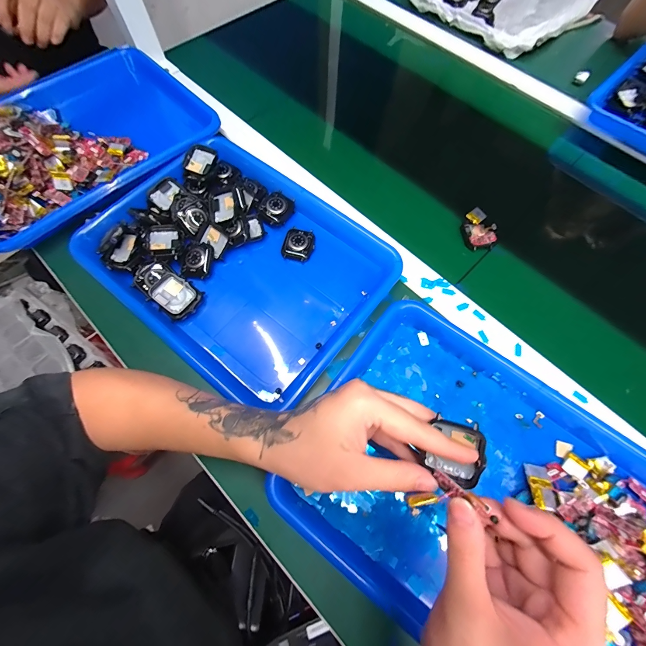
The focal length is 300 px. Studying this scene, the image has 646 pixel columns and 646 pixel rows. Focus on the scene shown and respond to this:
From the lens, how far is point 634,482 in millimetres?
291

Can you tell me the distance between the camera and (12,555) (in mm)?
208

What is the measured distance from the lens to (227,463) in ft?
0.950

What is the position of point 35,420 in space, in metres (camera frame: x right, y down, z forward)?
(-0.231, 0.078, 0.241)

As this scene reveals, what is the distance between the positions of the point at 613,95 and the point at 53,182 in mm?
812

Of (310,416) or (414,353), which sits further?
(414,353)

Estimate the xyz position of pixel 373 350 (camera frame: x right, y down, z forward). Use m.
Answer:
(0.055, 0.030, 0.325)

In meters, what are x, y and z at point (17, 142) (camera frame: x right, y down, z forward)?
(-0.387, -0.229, 0.380)

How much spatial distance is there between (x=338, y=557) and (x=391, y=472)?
147 millimetres

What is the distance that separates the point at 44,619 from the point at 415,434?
0.958ft

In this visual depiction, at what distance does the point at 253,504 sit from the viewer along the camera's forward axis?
285 mm

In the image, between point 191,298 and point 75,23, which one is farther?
point 75,23

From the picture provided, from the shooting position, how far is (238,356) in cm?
33.3

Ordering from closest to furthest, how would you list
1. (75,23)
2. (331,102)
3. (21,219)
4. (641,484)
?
(641,484)
(21,219)
(75,23)
(331,102)

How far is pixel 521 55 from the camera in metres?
0.534

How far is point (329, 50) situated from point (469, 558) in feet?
3.187

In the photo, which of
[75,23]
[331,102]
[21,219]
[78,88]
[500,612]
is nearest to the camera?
[500,612]

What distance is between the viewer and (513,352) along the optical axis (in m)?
0.344

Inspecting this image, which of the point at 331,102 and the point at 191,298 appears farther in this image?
the point at 331,102

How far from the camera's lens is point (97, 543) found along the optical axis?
0.263 meters

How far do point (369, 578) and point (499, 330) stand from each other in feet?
0.945

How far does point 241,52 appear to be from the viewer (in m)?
0.629

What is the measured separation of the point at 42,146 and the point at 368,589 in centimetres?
59.9
